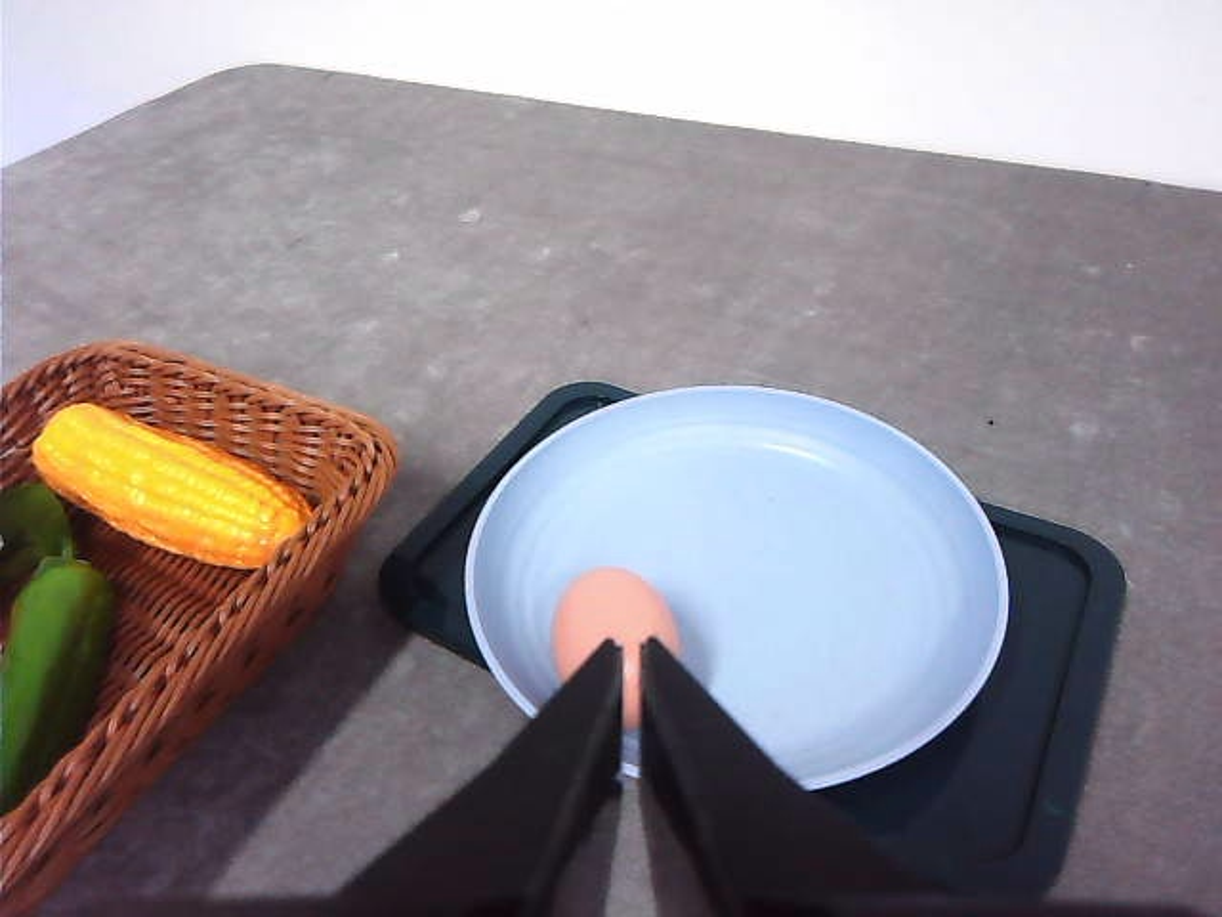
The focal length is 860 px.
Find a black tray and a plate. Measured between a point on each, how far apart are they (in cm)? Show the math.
Black tray: pixel (974, 810), depth ~ 27.4 cm
Plate: pixel (825, 562), depth ~ 34.7 cm
Offset in the image plane ~ 7.5 cm
Depth offset = 34.7 - 27.4 = 7.3 cm
Total distance = sqrt(offset in the image plane**2 + depth offset**2) = sqrt(7.5**2 + 7.3**2) = 10.5 cm
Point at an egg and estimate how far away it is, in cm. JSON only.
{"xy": [613, 602], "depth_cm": 29.3}
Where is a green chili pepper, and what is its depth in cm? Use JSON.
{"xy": [62, 625], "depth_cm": 30.1}
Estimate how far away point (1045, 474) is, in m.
0.386
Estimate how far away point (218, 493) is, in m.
0.337
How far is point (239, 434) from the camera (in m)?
0.376
